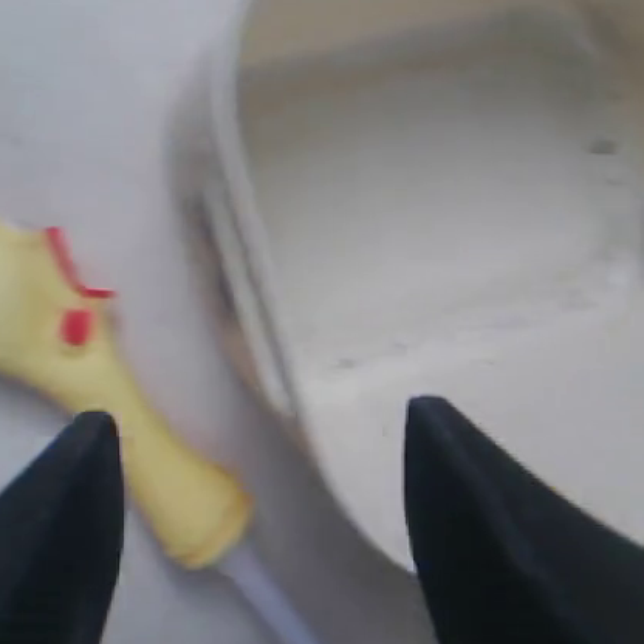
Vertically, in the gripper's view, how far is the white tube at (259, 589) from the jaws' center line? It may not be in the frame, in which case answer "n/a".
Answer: 19 centimetres down
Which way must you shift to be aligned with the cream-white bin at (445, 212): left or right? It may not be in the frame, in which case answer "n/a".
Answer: Right
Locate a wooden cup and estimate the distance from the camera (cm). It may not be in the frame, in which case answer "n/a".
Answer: n/a
